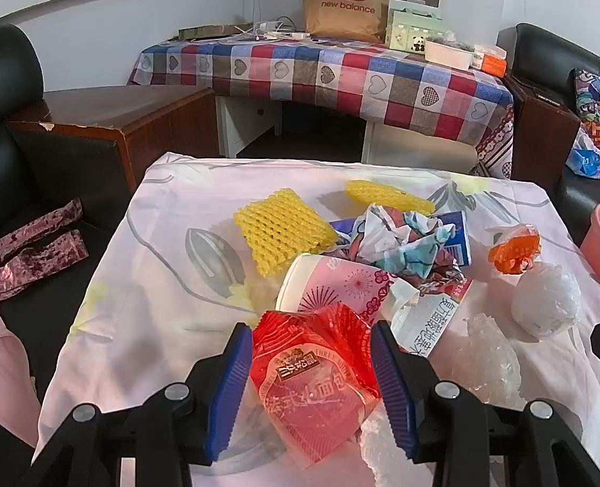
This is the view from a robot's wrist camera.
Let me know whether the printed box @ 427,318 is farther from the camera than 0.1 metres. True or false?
true
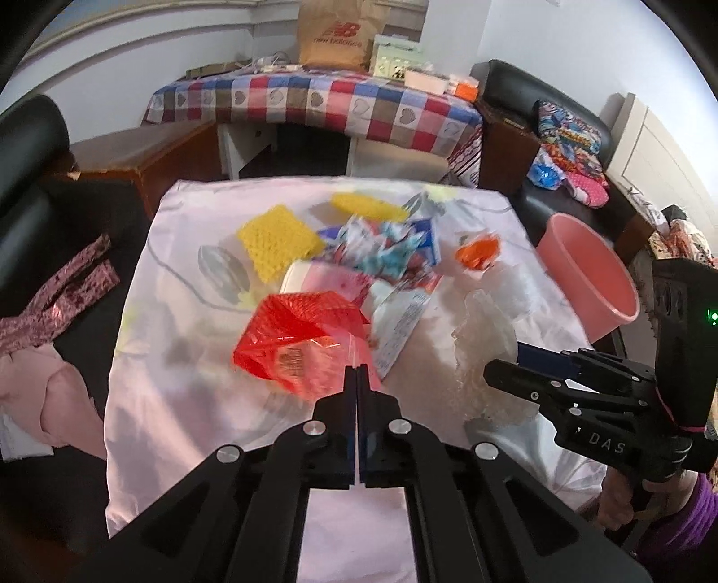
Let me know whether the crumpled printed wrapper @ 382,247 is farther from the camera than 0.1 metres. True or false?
true
